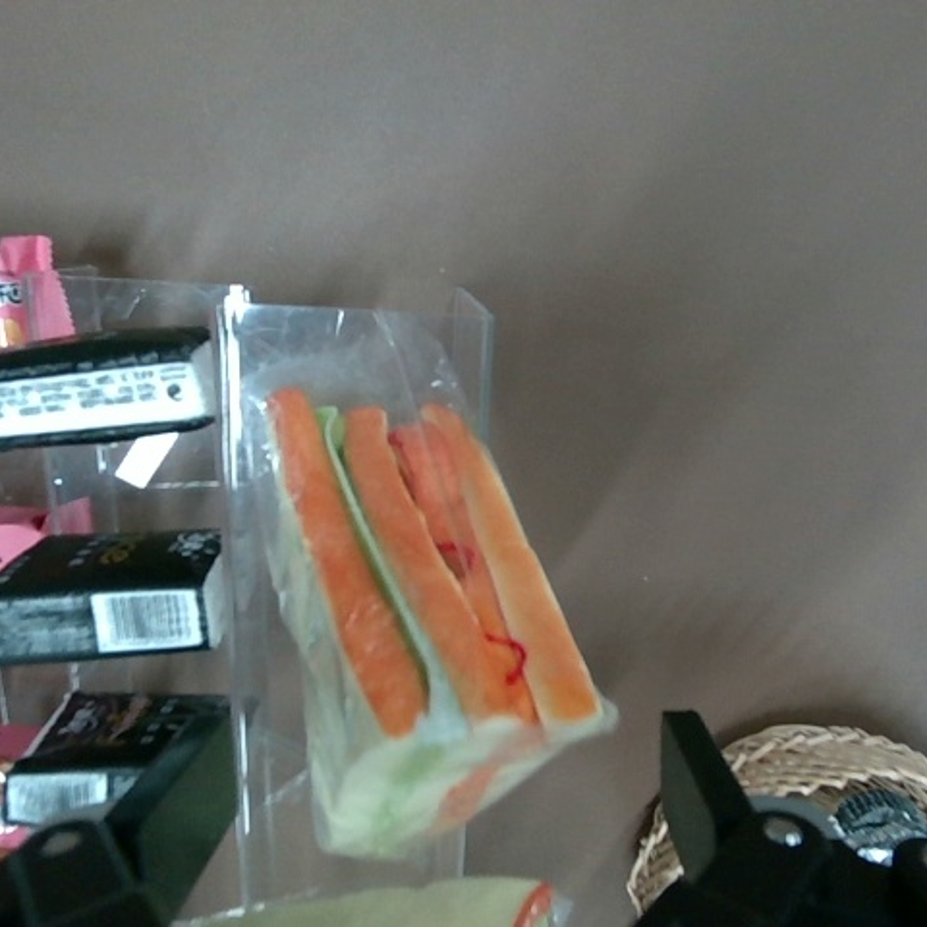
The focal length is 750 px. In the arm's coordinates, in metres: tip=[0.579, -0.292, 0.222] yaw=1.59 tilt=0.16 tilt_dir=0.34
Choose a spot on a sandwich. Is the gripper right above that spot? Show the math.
Sandwich: at (427, 618)
Where the gripper would land: (454, 720)
Error right in the picture ≈ -0.005 m
Error up in the picture ≈ 0.018 m
Picture right, in the arm's axes = (cos(yaw), sin(yaw)) = (cos(1.59), sin(1.59)) = (-0.019, 1.000)
Picture up, in the arm's axes = (-sin(yaw), cos(yaw)) = (-1.000, -0.019)
Move = error right · picture right + error up · picture up = -0.005 · (-0.019, 1.000) + 0.018 · (-1.000, -0.019) = (-0.018, -0.005) m
Target = tip + move = (0.579, -0.292) + (-0.018, -0.005) = (0.561, -0.297) m
Length of the move = √((-0.018)² + (-0.005)²) = 0.019 m
Lined up (within 0.02 m)? 0.019 < 0.02, so yes
